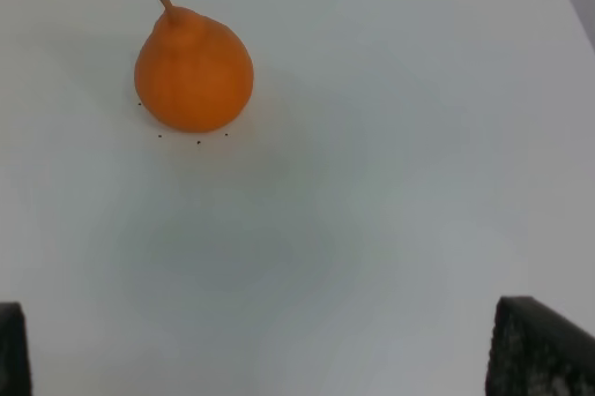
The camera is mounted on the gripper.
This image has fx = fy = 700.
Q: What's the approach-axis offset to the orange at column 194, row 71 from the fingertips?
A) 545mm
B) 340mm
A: B
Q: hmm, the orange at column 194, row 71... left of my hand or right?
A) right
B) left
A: B
